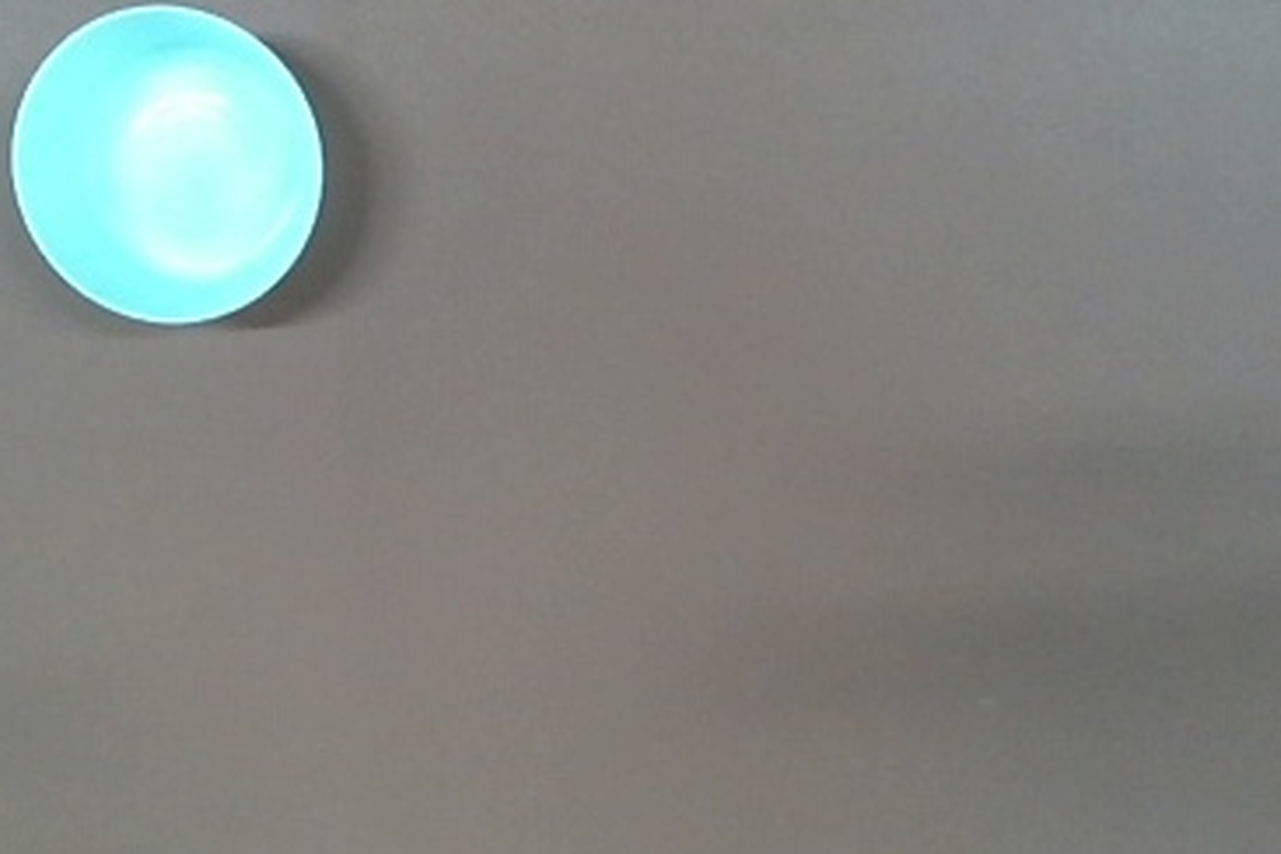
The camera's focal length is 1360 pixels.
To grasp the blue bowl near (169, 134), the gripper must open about 12 cm.
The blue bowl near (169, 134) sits 55 cm from the camera.
